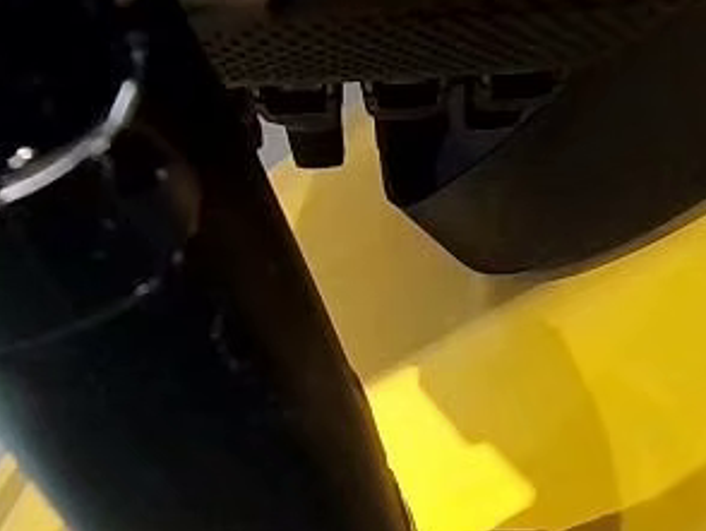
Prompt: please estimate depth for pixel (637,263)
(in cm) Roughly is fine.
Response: Roughly 17 cm.

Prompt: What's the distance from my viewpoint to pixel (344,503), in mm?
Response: Roughly 69 mm.

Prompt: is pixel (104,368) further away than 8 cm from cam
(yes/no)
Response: No.

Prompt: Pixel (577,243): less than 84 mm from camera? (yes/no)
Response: No.

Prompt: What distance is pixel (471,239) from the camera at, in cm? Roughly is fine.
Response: Roughly 18 cm.

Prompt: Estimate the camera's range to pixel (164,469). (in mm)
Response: Roughly 60 mm.

